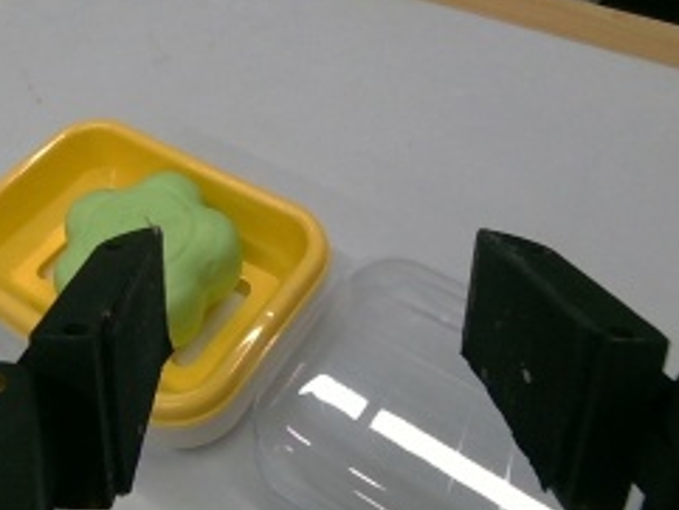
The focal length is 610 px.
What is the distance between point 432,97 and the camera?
32.2 cm

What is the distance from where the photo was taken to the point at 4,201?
226 millimetres

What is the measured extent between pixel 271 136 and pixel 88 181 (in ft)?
0.301

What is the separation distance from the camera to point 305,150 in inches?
11.61

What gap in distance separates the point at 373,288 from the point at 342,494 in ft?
0.264

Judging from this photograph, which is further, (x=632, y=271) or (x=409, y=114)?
(x=409, y=114)

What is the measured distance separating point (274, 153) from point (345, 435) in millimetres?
142

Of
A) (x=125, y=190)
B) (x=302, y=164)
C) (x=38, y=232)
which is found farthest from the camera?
(x=302, y=164)

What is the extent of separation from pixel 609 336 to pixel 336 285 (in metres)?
0.175

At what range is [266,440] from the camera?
0.207 metres

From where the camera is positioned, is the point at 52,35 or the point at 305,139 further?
the point at 52,35

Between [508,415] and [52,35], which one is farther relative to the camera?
[52,35]

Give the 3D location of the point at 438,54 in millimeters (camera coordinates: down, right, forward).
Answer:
(-110, 53, 345)

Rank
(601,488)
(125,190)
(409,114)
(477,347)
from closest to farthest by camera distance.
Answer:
(601,488)
(477,347)
(125,190)
(409,114)

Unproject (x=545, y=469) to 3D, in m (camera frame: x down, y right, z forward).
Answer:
(0.028, 0.027, 0.084)

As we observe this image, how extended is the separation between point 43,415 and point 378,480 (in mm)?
152

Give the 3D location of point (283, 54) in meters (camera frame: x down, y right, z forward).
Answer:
(-0.112, -0.032, 0.342)

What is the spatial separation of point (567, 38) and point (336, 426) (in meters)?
0.271

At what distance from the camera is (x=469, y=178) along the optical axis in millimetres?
288

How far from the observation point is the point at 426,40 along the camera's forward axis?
35.3cm

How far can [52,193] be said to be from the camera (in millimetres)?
245

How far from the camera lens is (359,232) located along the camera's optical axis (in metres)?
0.265

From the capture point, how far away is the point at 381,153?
29.6 cm
